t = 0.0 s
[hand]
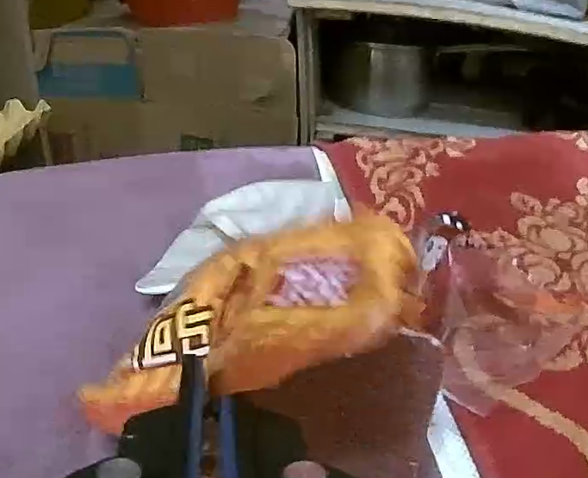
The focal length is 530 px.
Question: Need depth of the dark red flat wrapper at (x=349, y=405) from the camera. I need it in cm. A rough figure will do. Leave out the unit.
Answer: 13

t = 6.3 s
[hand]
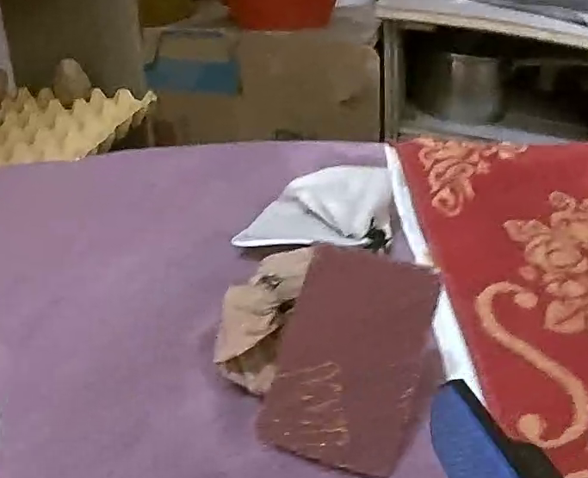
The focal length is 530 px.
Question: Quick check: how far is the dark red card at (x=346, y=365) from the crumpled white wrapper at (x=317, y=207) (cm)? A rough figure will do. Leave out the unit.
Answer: 14

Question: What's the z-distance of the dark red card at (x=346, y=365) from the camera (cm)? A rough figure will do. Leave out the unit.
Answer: 20

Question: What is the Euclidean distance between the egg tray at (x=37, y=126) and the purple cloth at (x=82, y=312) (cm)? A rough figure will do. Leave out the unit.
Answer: 48

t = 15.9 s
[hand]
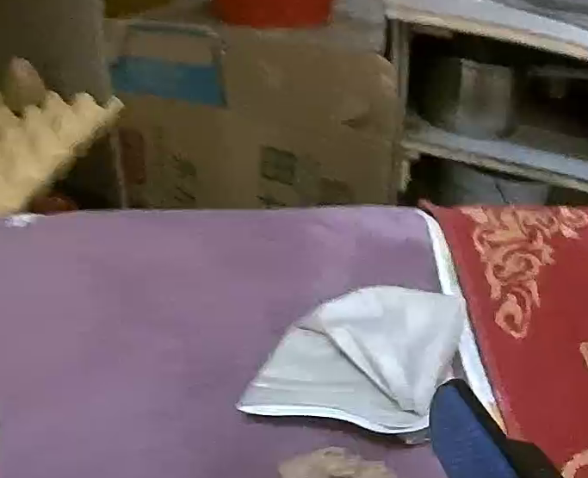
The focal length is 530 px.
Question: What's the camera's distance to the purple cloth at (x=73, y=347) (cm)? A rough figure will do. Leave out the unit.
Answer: 24

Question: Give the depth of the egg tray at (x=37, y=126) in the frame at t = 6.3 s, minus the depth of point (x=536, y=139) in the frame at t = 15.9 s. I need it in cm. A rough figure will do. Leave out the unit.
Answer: -14

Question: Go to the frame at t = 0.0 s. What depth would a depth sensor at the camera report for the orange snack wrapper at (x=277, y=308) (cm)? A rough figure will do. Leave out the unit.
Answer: 12

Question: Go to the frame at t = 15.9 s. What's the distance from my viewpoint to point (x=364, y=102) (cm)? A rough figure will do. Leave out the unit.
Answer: 56

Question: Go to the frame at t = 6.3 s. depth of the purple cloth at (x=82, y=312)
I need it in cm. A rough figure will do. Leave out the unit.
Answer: 28

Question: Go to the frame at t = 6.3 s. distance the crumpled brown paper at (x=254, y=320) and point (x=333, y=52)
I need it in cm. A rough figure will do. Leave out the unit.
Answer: 53

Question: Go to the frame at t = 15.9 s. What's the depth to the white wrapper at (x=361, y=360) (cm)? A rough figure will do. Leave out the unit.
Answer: 22

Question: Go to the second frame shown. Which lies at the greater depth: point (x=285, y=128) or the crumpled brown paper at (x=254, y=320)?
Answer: point (x=285, y=128)

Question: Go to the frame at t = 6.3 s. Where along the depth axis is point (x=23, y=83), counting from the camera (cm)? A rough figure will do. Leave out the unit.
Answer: 80

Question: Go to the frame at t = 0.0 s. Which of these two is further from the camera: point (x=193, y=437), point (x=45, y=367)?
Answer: point (x=45, y=367)

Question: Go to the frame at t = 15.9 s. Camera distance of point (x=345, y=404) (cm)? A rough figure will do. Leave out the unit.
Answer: 21

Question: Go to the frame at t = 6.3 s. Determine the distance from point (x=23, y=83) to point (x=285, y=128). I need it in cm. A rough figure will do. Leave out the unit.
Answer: 47

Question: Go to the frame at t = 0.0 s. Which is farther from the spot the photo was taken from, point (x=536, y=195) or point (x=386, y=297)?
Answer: point (x=536, y=195)

